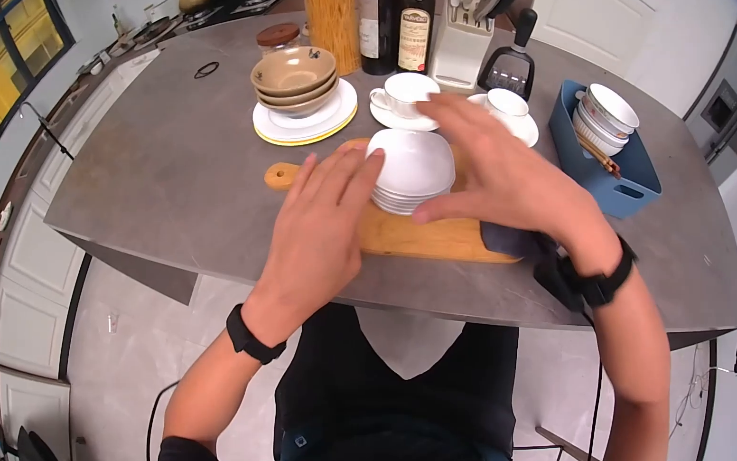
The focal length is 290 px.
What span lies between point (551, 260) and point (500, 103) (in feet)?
0.969

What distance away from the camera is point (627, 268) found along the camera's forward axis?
0.570 ft

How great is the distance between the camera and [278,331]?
252 millimetres

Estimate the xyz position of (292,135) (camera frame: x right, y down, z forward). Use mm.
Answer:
(-120, -152, 438)

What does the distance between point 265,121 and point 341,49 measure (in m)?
0.218

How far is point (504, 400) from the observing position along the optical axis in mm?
473

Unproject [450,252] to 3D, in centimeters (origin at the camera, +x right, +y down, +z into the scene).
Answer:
(10.0, 2.6, 34.6)

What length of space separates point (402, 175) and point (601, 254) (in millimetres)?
227

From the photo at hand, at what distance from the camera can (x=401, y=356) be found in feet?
3.854

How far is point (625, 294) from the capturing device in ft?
0.572

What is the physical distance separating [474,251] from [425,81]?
287mm

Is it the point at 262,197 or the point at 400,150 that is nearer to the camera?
the point at 400,150

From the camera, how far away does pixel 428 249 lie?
34.7cm

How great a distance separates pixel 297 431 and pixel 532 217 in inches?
18.90

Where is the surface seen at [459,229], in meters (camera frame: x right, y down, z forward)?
(0.113, -0.002, 0.352)

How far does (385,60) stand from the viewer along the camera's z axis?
0.517m

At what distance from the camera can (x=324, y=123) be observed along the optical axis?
17.37 inches

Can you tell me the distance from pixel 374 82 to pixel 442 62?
0.144 metres

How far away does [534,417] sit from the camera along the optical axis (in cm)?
96.3

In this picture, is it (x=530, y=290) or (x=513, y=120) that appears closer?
(x=530, y=290)

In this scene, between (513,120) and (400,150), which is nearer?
(400,150)
